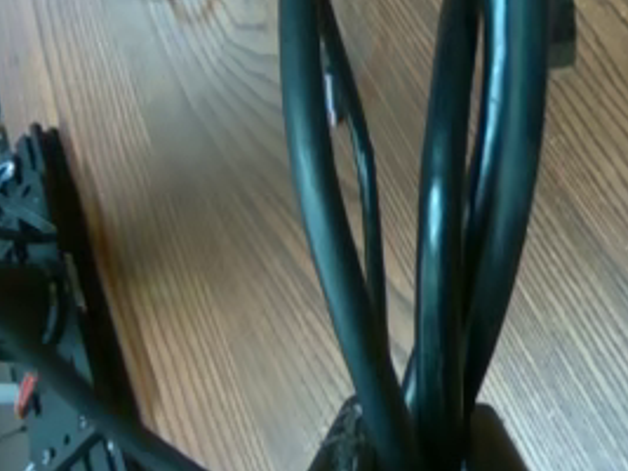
- what depth is the surface at (579, 257) at
A: 31.7 centimeters
B: 64.8 centimeters
- A
- What distance separates the surface at (591, 29) from the camera?
A: 68.4 centimeters
B: 32.5 centimeters
C: 47.2 centimeters
- B
- Camera-to-surface at (222, 382) range?
A: 76.0 centimeters
B: 127.3 centimeters
C: 45.3 centimeters
- C
- At what distance from the camera does the surface at (255, 333) appear?
A: 24.3 centimeters
B: 44.2 centimeters
C: 80.4 centimeters
- B
- How far off is the surface at (191, 88) from whoever took this picture?
A: 51.7 centimeters
B: 23.8 centimeters
C: 11.0 centimeters
D: 112.3 centimeters
- A
- Which would the camera see as farther away: the surface at (212, 52) or the surface at (624, 133)?
A: the surface at (212, 52)
B: the surface at (624, 133)
- A
- Please estimate how far the surface at (591, 29) lies from the surface at (255, 333).
A: 5.9 centimeters
B: 15.1 centimeters
C: 9.4 centimeters
D: 24.3 centimeters
- D
